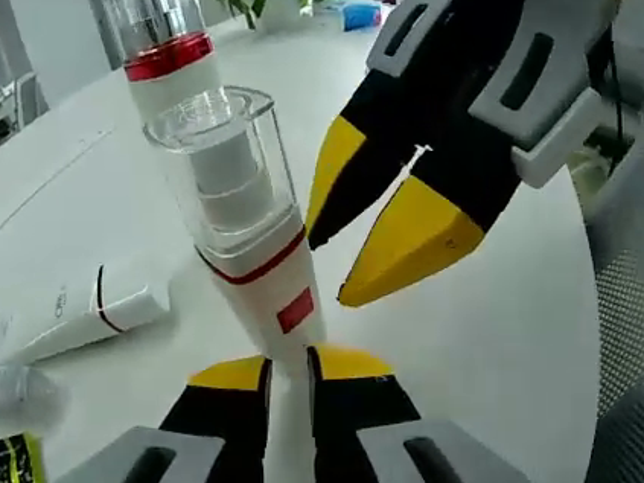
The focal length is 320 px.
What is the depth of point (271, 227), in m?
0.079
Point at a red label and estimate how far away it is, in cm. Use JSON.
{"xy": [290, 317], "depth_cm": 9.9}
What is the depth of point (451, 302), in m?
0.148
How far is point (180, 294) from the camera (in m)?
0.186
